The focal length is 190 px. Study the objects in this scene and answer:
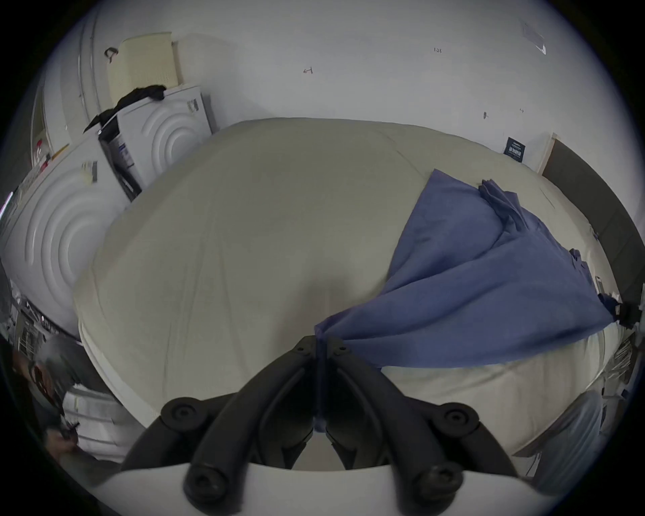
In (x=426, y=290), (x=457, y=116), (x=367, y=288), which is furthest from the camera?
(x=457, y=116)

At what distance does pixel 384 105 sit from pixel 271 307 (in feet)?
3.49

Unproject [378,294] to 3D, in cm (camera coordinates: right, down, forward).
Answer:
(5.7, 3.7, 18.8)

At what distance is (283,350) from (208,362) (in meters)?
0.08

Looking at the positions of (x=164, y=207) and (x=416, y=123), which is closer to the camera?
(x=164, y=207)

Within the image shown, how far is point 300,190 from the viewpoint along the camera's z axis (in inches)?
12.51

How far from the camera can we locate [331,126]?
623 millimetres

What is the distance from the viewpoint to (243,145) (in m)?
0.52

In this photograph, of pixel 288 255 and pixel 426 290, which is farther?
pixel 288 255

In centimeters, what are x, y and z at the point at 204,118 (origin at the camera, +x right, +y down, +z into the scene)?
(-67.0, -80.0, 74.7)

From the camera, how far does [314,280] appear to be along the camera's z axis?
0.684 feet

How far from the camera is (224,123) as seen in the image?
90.0cm

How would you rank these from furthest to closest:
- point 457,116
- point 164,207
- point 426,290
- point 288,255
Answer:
point 457,116 > point 164,207 > point 288,255 > point 426,290

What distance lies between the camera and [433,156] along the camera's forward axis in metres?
0.43

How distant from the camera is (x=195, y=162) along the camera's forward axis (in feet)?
1.59

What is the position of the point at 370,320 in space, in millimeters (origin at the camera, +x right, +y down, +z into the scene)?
(40, 52, 150)

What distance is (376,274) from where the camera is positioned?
20.9 cm

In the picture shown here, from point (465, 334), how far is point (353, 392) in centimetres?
15.3

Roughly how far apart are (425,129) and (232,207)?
2.964 ft

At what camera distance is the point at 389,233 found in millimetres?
247

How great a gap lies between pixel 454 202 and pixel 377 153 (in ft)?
0.82

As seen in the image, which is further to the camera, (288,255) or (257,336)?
(288,255)

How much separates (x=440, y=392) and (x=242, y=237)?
29.9 cm
